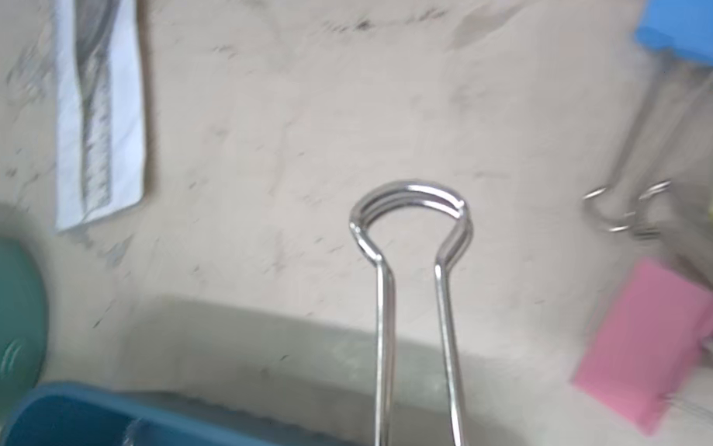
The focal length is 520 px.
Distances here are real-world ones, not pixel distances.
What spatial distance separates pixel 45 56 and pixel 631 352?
41.8 cm

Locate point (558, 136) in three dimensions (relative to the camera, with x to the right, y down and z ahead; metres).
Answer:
(0.087, -0.034, 0.222)

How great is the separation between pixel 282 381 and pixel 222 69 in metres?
0.169

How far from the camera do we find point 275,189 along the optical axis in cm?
29.4

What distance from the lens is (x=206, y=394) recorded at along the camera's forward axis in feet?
0.966

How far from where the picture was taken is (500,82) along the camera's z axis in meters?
0.239

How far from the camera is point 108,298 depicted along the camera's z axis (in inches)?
13.61

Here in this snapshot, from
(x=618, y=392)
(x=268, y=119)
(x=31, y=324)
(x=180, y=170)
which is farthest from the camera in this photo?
(x=31, y=324)

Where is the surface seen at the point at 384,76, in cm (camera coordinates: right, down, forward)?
(1.6, -6.6, 27.1)

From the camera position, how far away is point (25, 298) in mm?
361

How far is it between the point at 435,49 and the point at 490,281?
0.108 metres

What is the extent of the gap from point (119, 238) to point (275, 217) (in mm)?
118

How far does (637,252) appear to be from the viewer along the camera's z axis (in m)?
0.197

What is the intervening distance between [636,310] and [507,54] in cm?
12.2

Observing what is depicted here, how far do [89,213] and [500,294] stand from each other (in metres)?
0.264

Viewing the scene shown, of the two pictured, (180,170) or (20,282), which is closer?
(180,170)

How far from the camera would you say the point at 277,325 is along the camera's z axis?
10.97 inches

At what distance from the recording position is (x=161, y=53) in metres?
0.353

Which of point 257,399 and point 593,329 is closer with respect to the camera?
point 593,329

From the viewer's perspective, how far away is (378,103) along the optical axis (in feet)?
0.884

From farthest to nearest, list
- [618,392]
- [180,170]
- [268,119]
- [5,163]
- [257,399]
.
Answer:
1. [5,163]
2. [180,170]
3. [268,119]
4. [257,399]
5. [618,392]

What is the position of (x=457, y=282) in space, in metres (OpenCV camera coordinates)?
(0.046, 0.025, 0.232)

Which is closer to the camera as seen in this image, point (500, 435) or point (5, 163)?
point (500, 435)
